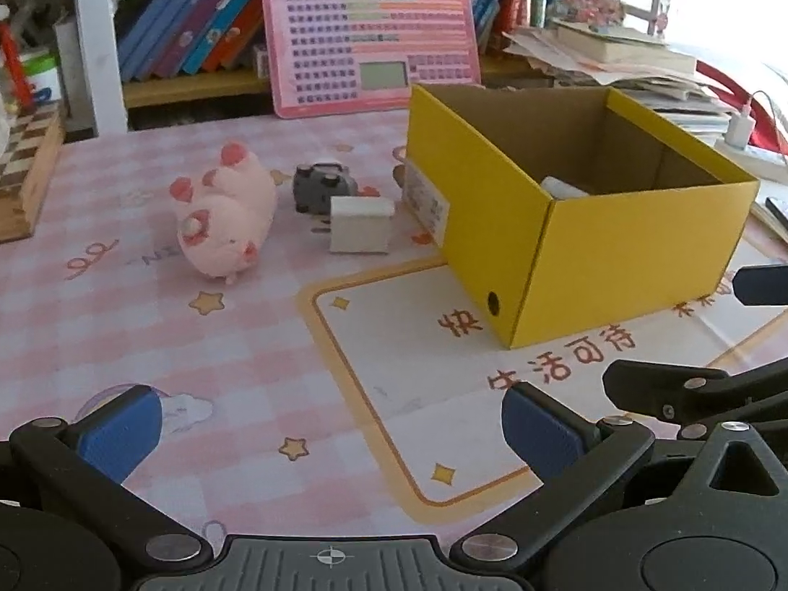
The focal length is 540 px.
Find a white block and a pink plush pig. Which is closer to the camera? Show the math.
White block: at (361, 227), depth ≈ 43.6 cm
Pink plush pig: at (226, 215), depth ≈ 38.9 cm
Depths: 38.9 < 43.6
Closer to the camera: pink plush pig
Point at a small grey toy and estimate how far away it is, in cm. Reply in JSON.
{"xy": [323, 187], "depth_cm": 47.7}
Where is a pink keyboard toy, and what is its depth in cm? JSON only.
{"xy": [370, 39], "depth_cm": 71.5}
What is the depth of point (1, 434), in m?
0.283
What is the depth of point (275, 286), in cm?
41.6
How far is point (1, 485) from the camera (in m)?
0.080
